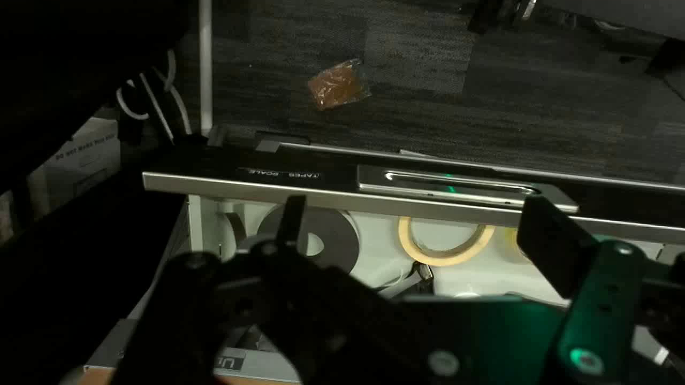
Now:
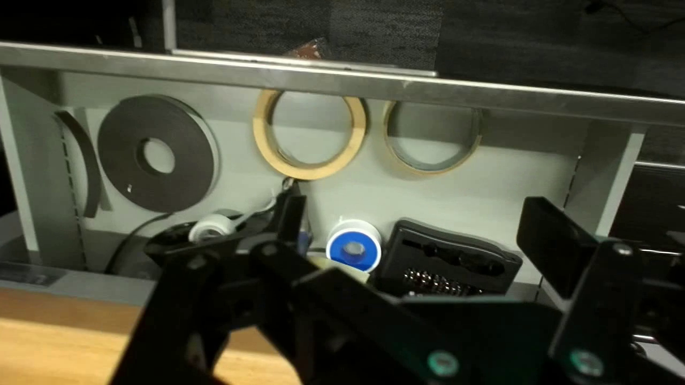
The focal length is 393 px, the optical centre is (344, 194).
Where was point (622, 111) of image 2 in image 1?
out of view
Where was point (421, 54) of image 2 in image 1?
[457, 72]
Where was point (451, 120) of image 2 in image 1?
hidden
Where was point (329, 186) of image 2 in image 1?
[456, 270]
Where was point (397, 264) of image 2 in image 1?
hidden
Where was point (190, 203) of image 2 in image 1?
hidden
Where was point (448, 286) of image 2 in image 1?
hidden
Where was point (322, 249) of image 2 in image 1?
hidden
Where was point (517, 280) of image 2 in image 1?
hidden
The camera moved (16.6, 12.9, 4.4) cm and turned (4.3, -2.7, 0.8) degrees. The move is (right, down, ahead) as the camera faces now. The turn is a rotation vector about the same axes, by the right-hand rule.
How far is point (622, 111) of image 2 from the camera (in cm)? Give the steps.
In image 1: out of view, so can't triangulate
Depth by eye ~ 29.2 cm
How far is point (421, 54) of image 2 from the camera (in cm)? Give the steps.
In image 1: (457, 72)
Lens distortion: small
With the camera's turn undone = (457, 72) rotated by (-4.3, 2.7, -0.8) degrees = (473, 100)
Parallax in x = 473 - 421 = 52 px
Pixels from centre = 473 - 344 = 129 px
Depth = (focal length * move right - pixels from centre * move ahead) / parallax = (393 * 16.6 - 129 * 4.4) / 52 = (6523.8 - 567.6) / 52 = 5956.2 / 52 = 114.5 cm
